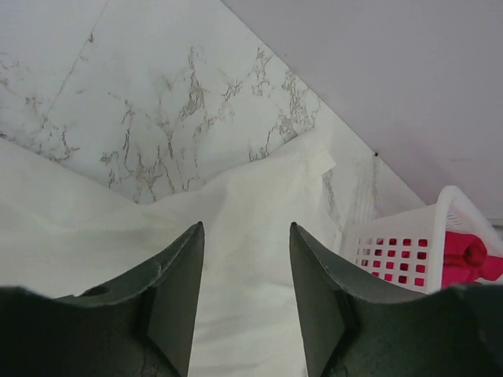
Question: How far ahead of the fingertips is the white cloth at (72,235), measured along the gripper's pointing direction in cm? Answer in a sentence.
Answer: Along the gripper's pointing direction, the white cloth lies ahead of the fingertips by 0.6 centimetres.

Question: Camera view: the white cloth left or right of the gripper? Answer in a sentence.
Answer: Relative to the gripper, the white cloth is on the left.

